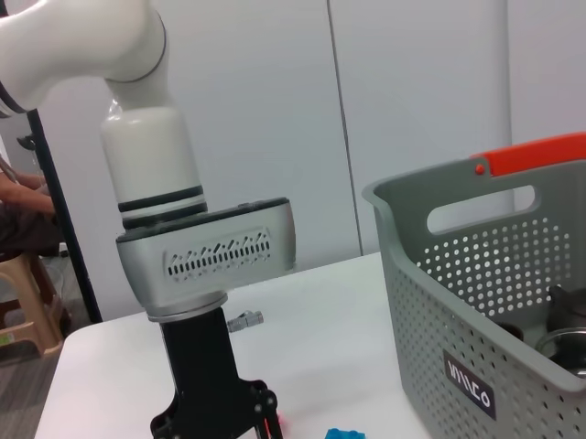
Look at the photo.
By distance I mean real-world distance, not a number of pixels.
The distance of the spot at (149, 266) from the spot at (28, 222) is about 218 cm.
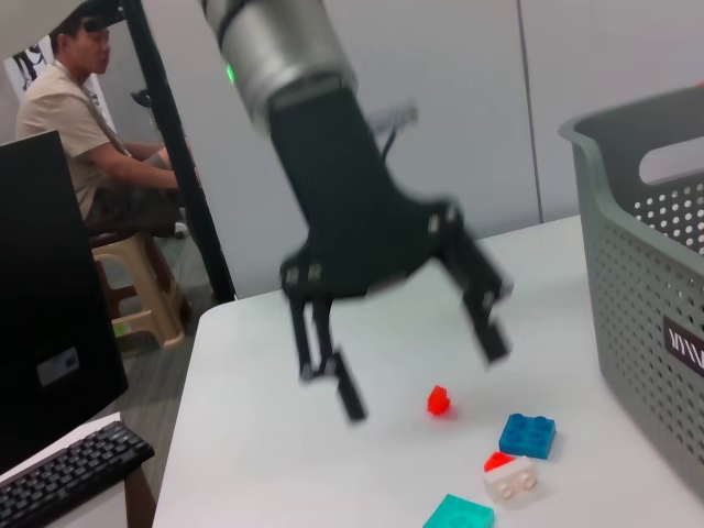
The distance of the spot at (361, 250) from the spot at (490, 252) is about 40 cm.
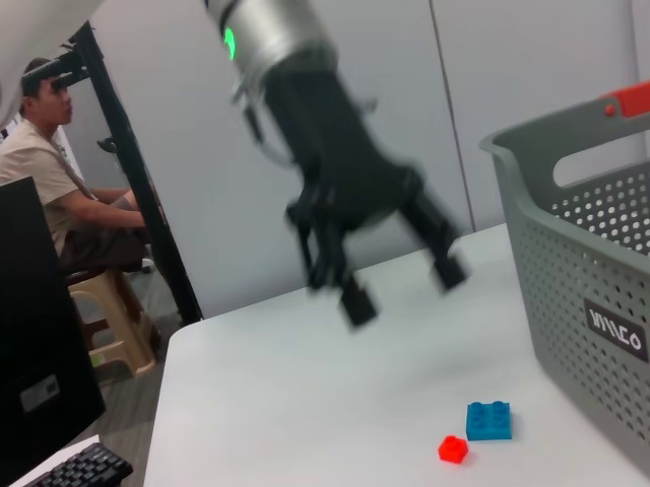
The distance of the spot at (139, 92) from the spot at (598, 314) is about 59 cm.
